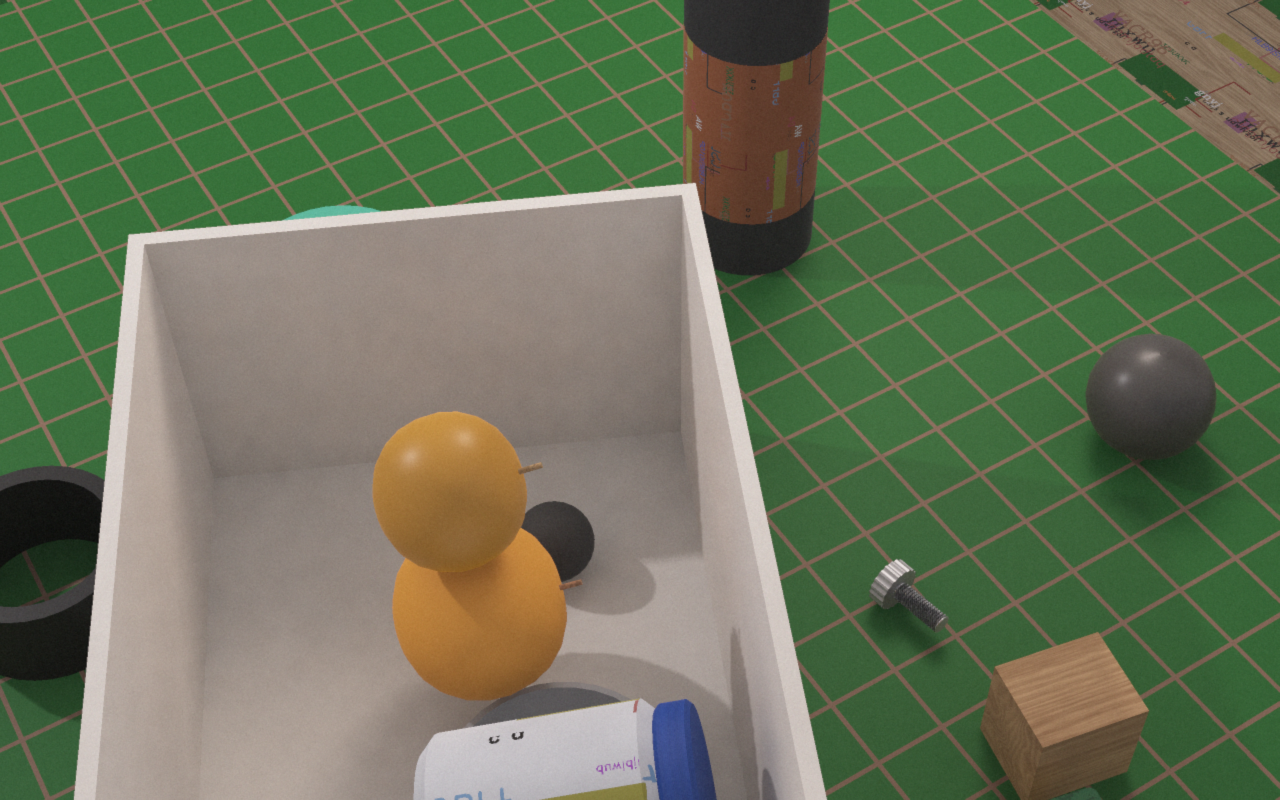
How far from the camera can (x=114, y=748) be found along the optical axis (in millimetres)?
669

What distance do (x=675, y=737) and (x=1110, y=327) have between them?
1.443ft

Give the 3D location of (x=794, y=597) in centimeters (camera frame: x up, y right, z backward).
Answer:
(-9.7, 7.6, -89.4)

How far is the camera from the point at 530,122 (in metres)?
1.138

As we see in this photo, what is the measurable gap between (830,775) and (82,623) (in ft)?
1.163

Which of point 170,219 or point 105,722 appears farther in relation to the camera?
point 170,219

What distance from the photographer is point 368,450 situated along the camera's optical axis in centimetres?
94.4

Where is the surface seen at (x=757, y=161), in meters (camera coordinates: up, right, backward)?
(0.129, 0.063, -0.980)

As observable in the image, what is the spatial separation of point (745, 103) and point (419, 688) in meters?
0.345

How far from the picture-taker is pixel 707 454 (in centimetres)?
84.0

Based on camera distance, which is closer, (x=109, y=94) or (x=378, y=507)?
(x=378, y=507)

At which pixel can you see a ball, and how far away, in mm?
(562, 535), 871 mm

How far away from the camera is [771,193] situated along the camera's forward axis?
0.999 meters

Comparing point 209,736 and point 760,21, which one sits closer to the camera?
point 209,736

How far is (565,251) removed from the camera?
85.6 centimetres

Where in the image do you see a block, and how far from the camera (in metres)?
[1062, 718], 0.786 metres

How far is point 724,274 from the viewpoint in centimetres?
104.5

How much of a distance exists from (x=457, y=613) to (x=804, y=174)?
1.175ft

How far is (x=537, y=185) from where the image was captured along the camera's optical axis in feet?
3.605
